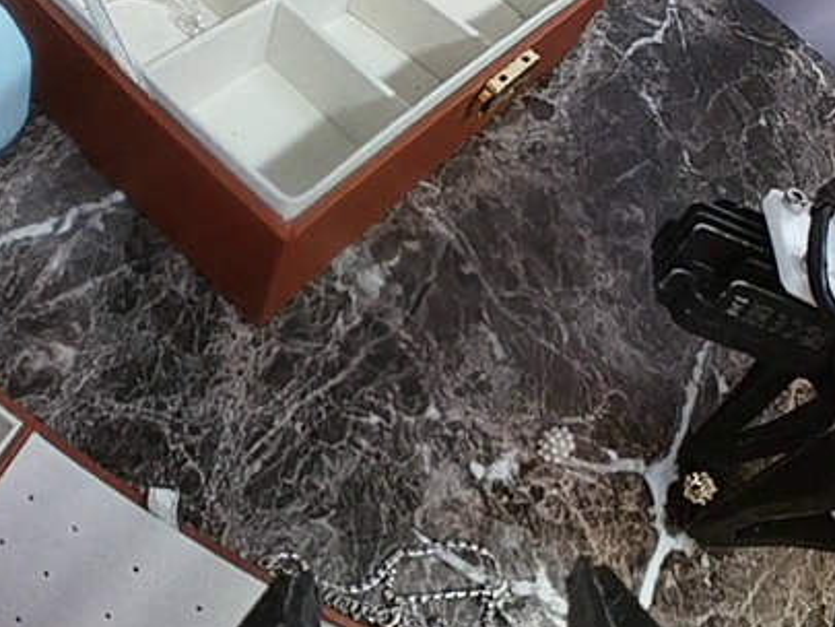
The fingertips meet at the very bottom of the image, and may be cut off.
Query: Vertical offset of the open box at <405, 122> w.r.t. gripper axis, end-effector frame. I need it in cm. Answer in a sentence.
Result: Move 3 cm up.
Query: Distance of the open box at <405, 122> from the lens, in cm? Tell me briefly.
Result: Roughly 21 cm.
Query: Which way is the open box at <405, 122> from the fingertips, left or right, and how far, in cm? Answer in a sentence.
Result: It's 1 cm left.
